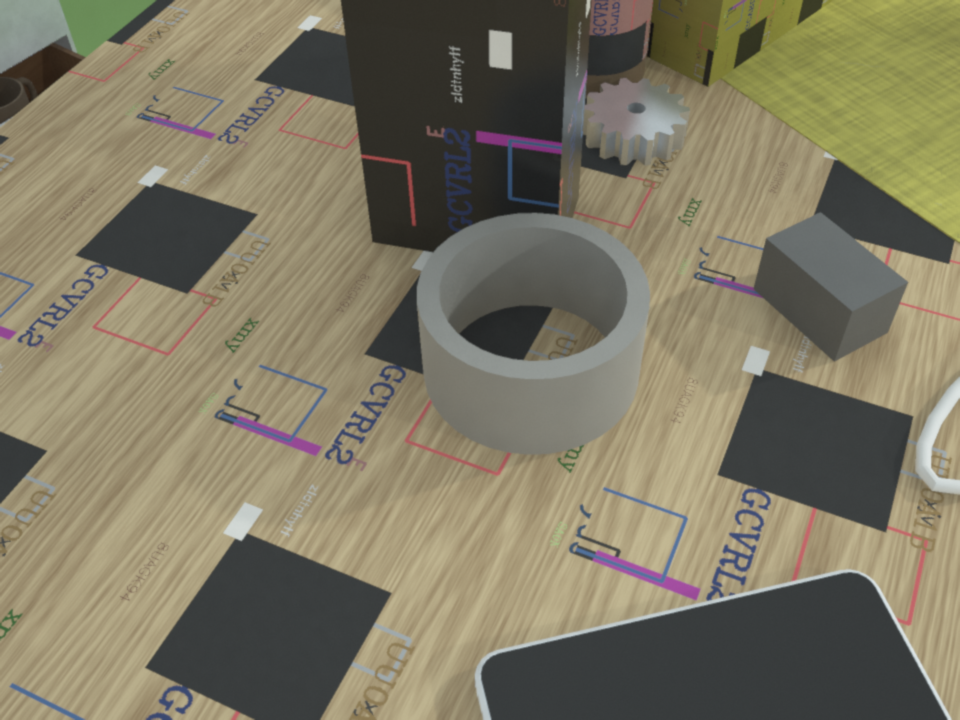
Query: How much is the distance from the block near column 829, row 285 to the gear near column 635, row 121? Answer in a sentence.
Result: Between the block near column 829, row 285 and the gear near column 635, row 121, the distance is 155mm.
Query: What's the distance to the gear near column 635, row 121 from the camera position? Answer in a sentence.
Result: The gear near column 635, row 121 lies at roughly 547mm from the camera.
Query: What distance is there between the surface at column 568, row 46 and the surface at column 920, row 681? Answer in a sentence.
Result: A straight line from the surface at column 568, row 46 to the surface at column 920, row 681 would be 264mm long.
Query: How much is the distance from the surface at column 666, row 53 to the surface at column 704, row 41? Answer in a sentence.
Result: The distance from the surface at column 666, row 53 to the surface at column 704, row 41 is 30mm.
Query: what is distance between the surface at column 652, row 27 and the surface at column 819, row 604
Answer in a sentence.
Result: The Euclidean distance from the surface at column 652, row 27 to the surface at column 819, row 604 measures 358mm.
